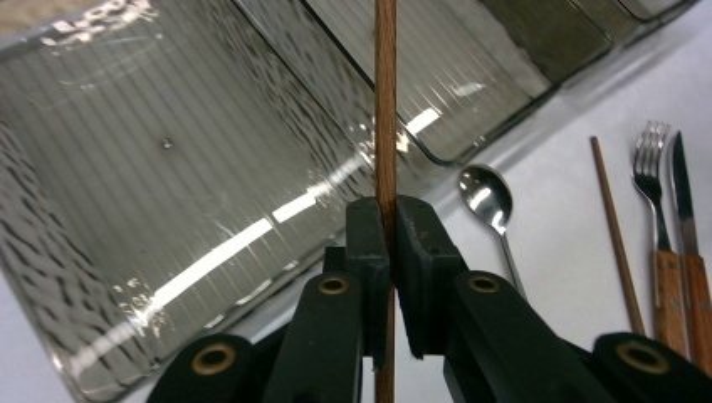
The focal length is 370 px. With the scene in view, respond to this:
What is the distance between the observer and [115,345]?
0.18 m

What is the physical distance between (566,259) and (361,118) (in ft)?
0.60

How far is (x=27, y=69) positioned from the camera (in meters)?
0.25

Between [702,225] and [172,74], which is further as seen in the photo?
[702,225]

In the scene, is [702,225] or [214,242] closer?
[214,242]

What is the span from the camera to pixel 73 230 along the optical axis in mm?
223

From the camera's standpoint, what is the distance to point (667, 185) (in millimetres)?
292

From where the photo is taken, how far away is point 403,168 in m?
0.22

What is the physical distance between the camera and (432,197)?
0.869ft

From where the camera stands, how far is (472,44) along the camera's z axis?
12.17 inches

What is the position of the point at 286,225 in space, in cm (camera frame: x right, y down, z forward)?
(-4.6, 1.6, 24.2)

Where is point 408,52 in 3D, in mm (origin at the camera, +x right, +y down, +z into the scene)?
(43, -122, 298)

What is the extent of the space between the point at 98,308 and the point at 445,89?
274mm

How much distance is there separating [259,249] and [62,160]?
14.2cm

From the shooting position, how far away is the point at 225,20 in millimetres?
281

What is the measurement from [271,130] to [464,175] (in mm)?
145

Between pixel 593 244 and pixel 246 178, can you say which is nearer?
pixel 246 178
